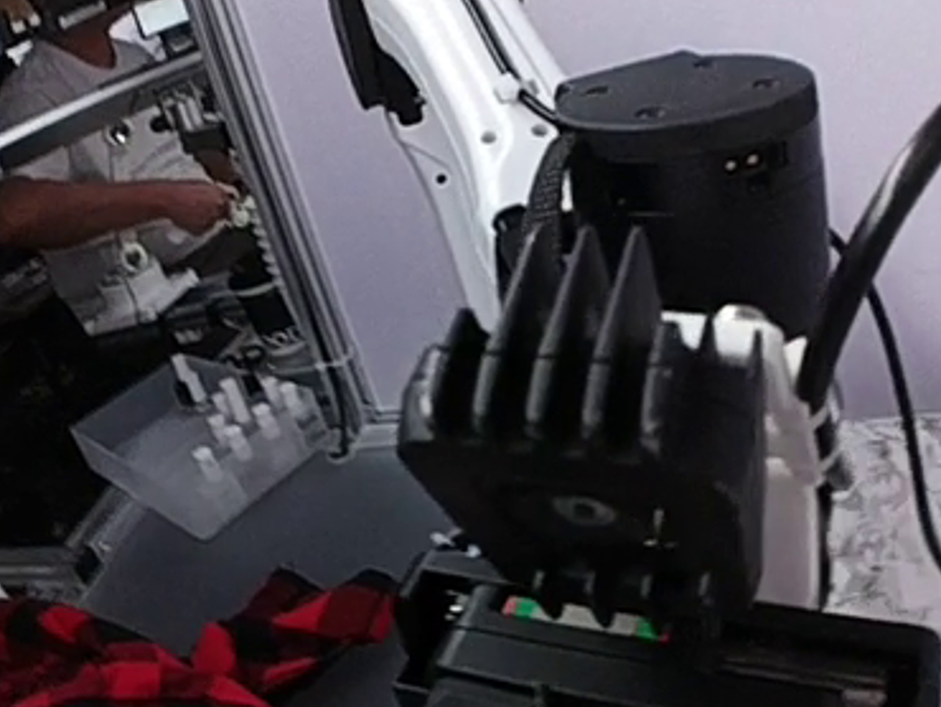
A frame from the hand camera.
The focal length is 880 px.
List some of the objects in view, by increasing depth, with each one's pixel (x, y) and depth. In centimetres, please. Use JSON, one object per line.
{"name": "small white bottle", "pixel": [291, 415], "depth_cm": 81.0}
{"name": "small white bottle", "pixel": [301, 405], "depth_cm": 82.0}
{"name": "clear plastic bin", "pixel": [166, 453], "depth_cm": 90.0}

